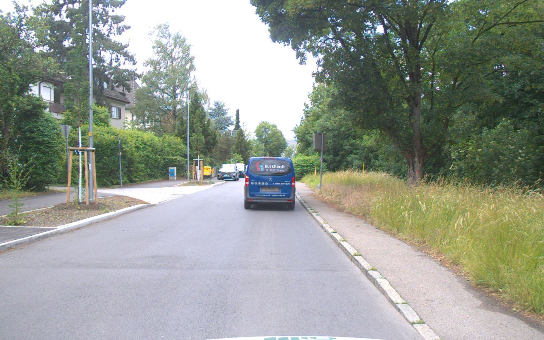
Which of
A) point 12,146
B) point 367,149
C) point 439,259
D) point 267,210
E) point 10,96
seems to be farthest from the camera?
point 367,149

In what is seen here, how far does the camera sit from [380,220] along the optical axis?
12.2 m

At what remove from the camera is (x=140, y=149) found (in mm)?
33702

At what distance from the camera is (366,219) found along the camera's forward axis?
13.4 meters

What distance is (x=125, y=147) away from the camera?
29.4 metres

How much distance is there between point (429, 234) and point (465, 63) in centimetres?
1327

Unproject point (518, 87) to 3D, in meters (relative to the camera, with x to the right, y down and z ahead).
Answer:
(13.10, -4.10, 24.71)

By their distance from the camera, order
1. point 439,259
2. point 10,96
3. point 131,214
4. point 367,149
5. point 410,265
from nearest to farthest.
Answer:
point 410,265 → point 439,259 → point 131,214 → point 10,96 → point 367,149

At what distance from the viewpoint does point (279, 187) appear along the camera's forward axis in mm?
15838

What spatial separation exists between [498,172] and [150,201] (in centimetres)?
1704

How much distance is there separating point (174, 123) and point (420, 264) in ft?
149

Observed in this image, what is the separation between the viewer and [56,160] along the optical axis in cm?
2053

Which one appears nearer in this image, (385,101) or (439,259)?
(439,259)

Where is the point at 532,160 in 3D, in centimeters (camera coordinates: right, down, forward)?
(1106, -29, 1977)

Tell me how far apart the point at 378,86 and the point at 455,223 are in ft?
42.5

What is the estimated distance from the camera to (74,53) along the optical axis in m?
14.4

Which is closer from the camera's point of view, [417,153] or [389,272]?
[389,272]

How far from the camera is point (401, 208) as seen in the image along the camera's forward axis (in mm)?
11283

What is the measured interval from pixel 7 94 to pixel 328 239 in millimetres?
15099

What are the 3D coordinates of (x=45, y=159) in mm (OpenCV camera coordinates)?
(-10008, -298, 19855)

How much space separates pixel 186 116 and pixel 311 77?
24171mm

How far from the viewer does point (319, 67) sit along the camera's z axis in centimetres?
2539

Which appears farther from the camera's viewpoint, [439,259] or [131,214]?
[131,214]
